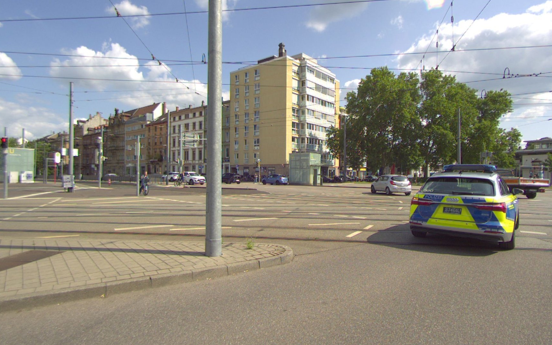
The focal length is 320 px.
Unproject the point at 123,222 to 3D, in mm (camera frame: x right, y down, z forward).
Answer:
(-4093, 1283, 8465)

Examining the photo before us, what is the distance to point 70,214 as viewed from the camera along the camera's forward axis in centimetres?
1000

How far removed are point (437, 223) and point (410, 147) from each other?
5367 cm

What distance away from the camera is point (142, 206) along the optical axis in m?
12.4

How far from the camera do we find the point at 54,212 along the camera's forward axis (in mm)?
10486

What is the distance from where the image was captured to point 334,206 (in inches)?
506

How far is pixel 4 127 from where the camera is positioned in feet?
54.6

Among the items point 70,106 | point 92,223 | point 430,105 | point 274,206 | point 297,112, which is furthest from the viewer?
point 297,112

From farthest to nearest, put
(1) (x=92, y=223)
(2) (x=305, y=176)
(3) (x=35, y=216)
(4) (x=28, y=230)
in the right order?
1. (2) (x=305, y=176)
2. (3) (x=35, y=216)
3. (1) (x=92, y=223)
4. (4) (x=28, y=230)

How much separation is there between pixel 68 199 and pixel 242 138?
5148 cm

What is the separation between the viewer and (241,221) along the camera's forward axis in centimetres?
892

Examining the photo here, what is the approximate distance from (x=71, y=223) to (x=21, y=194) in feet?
43.8

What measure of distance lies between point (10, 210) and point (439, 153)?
56.3 metres

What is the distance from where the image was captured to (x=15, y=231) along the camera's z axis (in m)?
7.20

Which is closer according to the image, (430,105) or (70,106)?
(70,106)

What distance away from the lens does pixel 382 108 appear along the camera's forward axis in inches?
1979

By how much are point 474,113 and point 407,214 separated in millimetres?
57456

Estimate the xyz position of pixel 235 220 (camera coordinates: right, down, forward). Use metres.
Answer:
(-1.16, 1.32, 9.09)

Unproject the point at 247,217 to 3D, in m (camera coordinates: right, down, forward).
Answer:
(-0.87, 1.33, 9.67)

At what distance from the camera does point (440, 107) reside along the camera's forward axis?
169ft

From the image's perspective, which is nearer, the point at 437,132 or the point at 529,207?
the point at 529,207

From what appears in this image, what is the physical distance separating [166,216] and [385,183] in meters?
17.8
